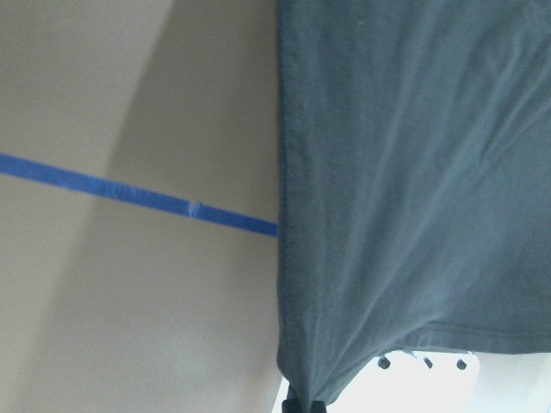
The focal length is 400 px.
Question: Please tell me the depth of the point at x=66, y=100 as seen from the camera.
1) 912 mm
2) 204 mm
3) 431 mm
Answer: 2

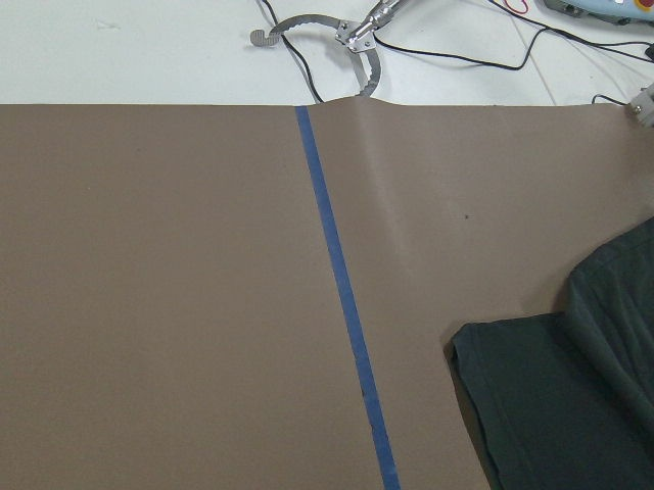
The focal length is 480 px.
Question: Please tell me the depth of the point at x=97, y=271 as seen from the camera.
1) 299 mm
2) 560 mm
Answer: 1

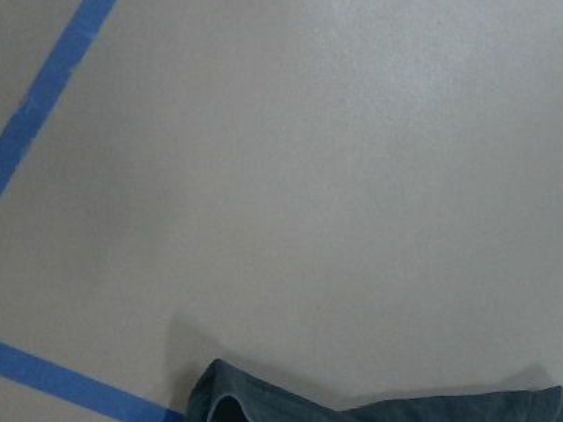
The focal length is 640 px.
Question: Please tell me the depth of the point at x=362, y=64 as seen from the camera.
1) 519 mm
2) 291 mm
Answer: 2

